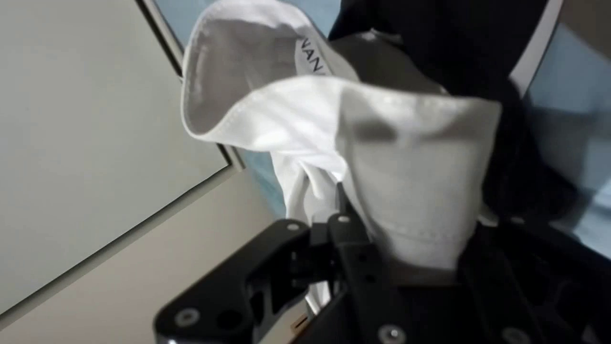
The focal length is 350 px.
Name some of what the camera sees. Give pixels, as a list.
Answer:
- white cloth (363, 134)

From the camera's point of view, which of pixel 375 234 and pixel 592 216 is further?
pixel 592 216

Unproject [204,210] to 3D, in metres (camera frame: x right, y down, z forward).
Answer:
(-0.474, 0.171, 1.606)

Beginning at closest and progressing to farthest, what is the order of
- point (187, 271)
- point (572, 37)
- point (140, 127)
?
point (572, 37) < point (140, 127) < point (187, 271)

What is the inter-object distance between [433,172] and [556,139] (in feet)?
0.45

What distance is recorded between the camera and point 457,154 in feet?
0.35

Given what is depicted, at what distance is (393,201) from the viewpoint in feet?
0.36

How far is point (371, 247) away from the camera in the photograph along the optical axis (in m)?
0.10

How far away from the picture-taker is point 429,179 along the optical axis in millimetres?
108

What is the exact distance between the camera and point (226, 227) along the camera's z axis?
1.68m

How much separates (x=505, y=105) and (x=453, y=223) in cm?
10.7

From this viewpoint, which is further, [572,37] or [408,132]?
[572,37]

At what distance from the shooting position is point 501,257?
10.0cm

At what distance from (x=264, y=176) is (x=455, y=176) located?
90.4 centimetres

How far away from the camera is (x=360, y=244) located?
10.6 cm

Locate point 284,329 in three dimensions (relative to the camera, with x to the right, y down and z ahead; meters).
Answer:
(-0.128, 0.881, 1.975)

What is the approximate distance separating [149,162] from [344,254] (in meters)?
1.50

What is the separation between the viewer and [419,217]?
0.11 meters
